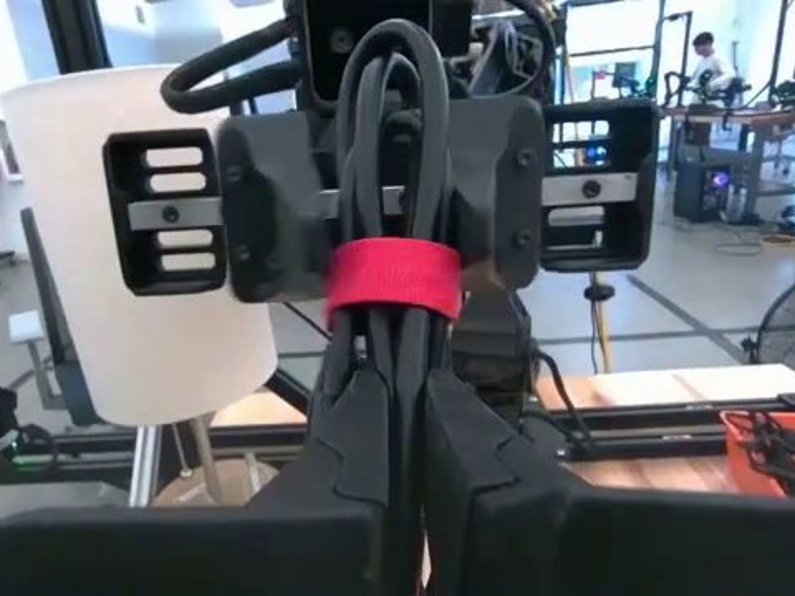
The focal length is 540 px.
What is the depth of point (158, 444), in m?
0.56
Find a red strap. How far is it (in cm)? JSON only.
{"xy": [391, 277], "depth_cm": 10.4}
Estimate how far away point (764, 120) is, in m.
4.02
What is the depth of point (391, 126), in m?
0.12
